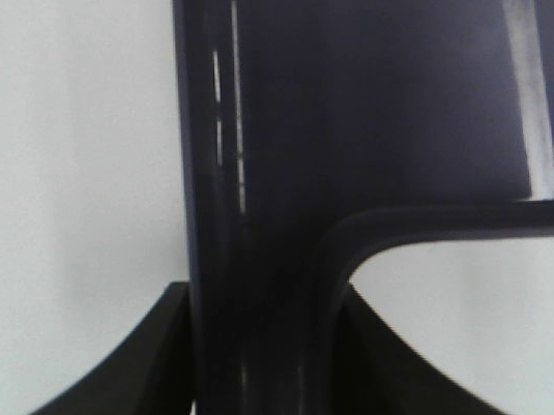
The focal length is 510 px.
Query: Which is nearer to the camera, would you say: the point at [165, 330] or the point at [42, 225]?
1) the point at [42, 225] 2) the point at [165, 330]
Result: 2) the point at [165, 330]
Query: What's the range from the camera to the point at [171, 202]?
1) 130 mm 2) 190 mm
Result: 2) 190 mm
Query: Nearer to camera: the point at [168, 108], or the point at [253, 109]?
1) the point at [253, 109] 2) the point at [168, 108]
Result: 1) the point at [253, 109]
